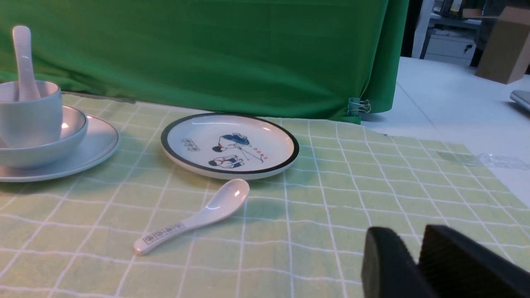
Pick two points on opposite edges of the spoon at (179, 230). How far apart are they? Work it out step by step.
Actual size ≈ 13.4 cm
Edges: (140, 255), (249, 186)
Size in pixels = √((249 - 140)² + (255 - 186)²) = 129 px
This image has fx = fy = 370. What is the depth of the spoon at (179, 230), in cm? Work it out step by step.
Distance = focal length × actual size / size in pixels = 370 × 13.4 / 129 = 38.4 cm
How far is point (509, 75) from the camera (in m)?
0.948
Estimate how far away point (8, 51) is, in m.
0.644
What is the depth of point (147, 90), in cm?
64.4
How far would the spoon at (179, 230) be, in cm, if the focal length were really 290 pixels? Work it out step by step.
Distance = focal length × actual size / size in pixels = 290 × 13.4 / 129 = 30.1 cm
